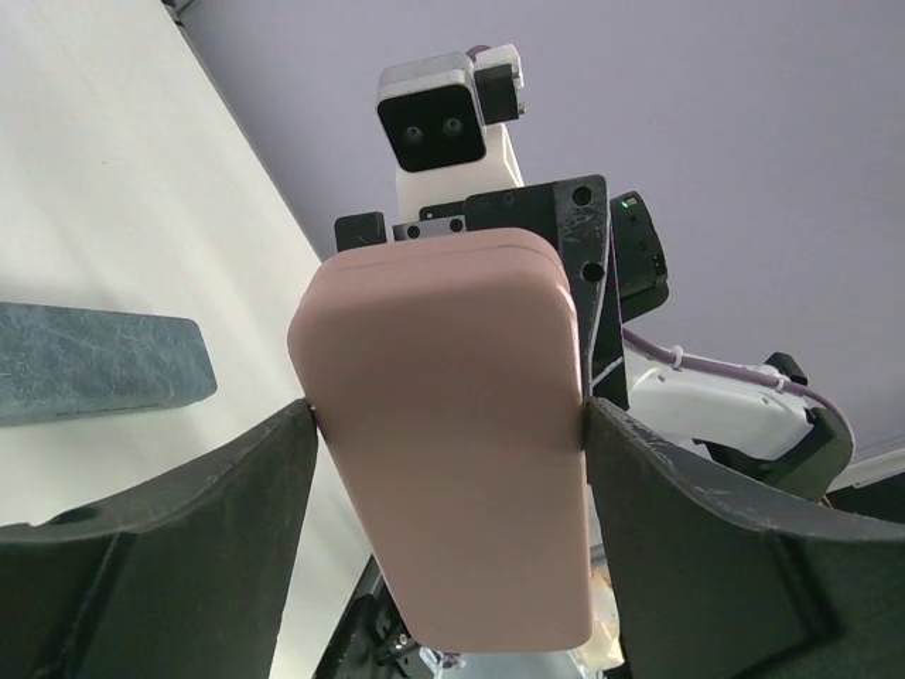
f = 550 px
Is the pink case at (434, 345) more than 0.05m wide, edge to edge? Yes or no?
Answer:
Yes
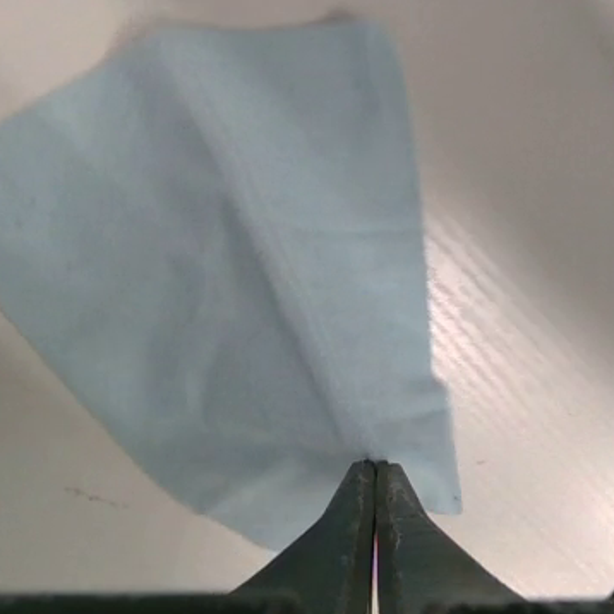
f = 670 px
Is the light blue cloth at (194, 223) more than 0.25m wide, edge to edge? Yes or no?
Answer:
No
